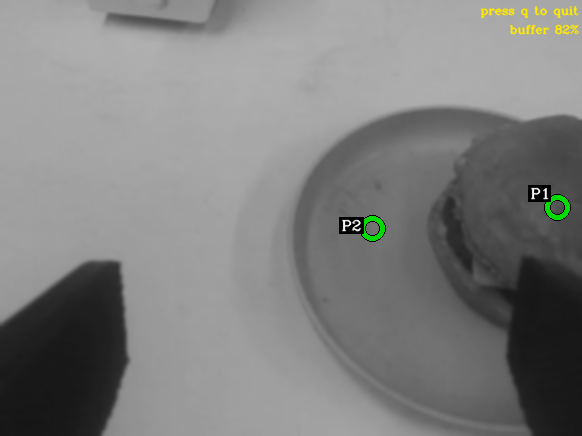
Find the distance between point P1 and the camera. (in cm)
About 32.6 centimetres from the camera.
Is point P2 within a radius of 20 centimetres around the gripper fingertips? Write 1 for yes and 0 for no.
0
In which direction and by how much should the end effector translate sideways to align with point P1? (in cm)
Something like 11.8 centimetres to the right.
